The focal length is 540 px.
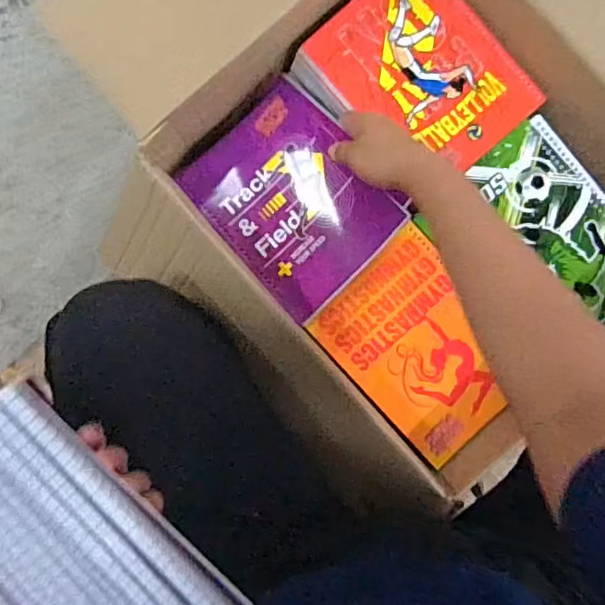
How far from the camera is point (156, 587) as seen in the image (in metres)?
0.262

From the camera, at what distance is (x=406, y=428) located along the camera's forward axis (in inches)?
21.06

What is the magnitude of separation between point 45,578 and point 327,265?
13.47 inches

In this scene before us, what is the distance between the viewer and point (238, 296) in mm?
489

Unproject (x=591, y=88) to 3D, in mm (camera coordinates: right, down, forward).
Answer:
(262, -194, 494)

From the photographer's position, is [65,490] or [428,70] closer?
[65,490]

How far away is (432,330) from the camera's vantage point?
53.5cm

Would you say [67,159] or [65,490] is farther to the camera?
[67,159]

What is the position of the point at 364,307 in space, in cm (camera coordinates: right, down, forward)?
(6.1, 0.5, 53.6)

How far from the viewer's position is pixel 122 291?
48.5 centimetres

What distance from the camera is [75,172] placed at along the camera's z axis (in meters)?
0.875

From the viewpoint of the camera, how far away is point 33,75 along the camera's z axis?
2.847 feet

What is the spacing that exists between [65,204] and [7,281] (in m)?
0.153

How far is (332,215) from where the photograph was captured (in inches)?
20.40

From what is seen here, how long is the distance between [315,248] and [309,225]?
2.3cm

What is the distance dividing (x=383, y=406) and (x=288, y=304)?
0.137 metres

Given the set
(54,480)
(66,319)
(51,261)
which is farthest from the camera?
(51,261)

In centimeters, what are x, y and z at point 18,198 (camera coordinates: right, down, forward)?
(-45.8, -16.7, 87.6)

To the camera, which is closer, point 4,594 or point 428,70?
point 4,594

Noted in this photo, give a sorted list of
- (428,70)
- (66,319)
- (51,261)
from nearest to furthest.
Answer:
(66,319) → (428,70) → (51,261)

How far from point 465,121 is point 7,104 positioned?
72.8cm

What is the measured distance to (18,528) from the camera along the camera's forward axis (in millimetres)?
257

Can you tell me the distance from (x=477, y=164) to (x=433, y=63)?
0.107 m
